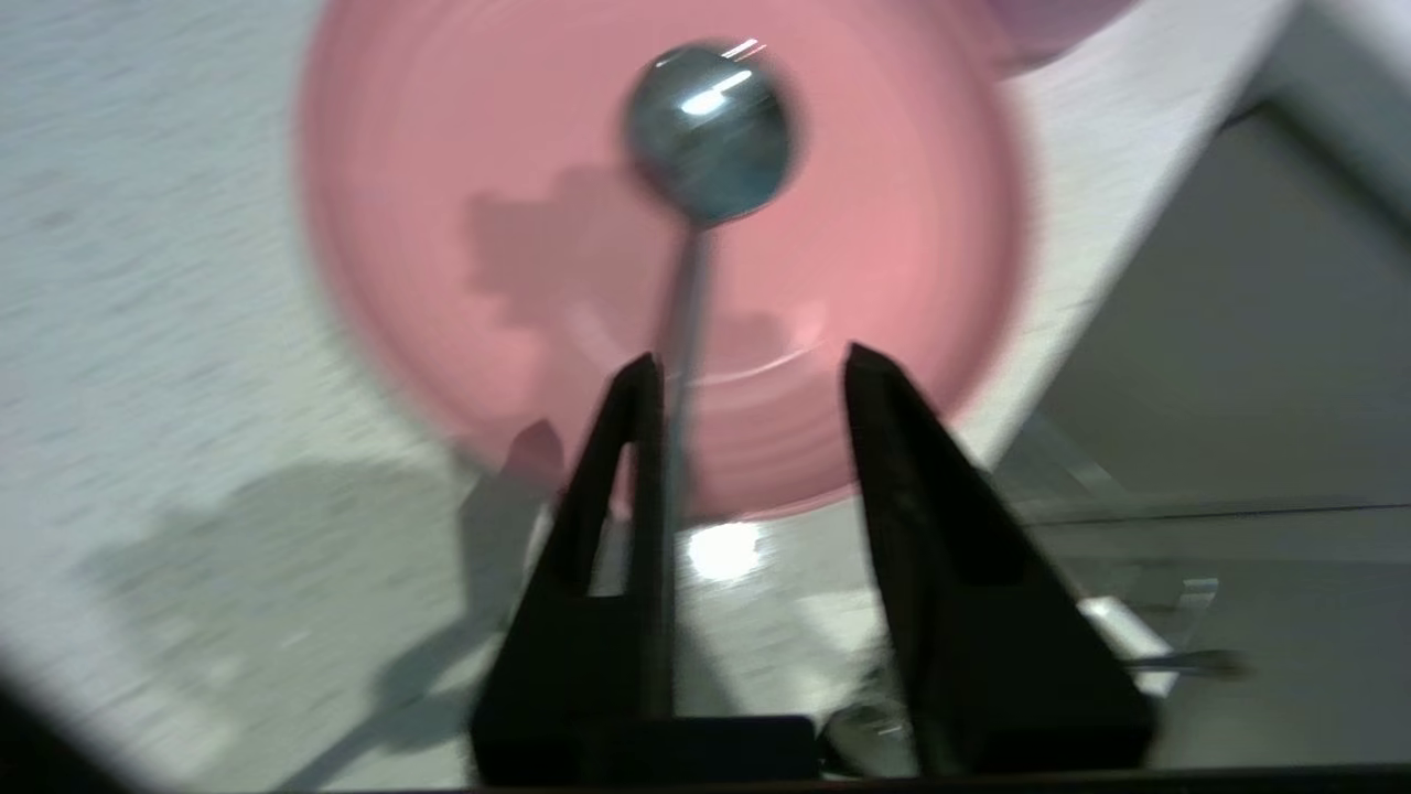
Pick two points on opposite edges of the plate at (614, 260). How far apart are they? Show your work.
Actual size ≈ 19.0 cm
Edge pixels: (319, 260), (1020, 260)
Size in the image = 1020 - 319 = 701 px
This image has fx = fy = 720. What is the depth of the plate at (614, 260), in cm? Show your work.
Distance from the camera = focal length · actual size / size in the image = 720 · 19.0 / 701 = 19.5 cm
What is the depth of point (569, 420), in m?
0.190
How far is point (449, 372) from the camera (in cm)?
18.4
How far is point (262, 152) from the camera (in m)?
0.191
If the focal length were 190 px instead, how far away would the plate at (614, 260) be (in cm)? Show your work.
Distance from the camera = focal length · actual size / size in the image = 190 · 19.0 / 701 = 5.1 cm
